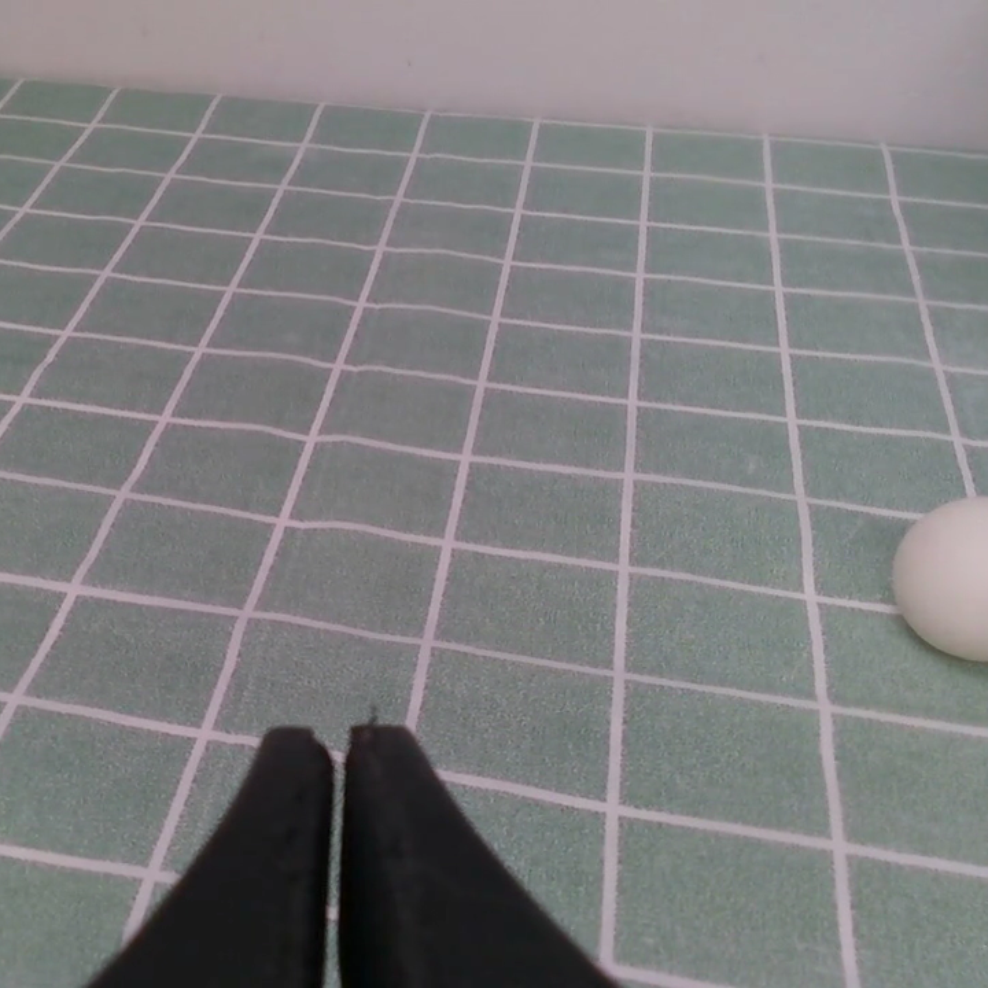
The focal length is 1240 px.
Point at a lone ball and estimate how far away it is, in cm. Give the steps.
Location: (985, 578)
Edges: (985, 497), (985, 662)
Size in pixels = 662 − 497 = 165 px
Actual size ≈ 3.8 cm
Depth = focal length × actual size / size in pixels = 1240 × 3.8 / 165 = 28.6 cm
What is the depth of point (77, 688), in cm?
29.1
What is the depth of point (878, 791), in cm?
26.9
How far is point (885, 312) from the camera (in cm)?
40.4
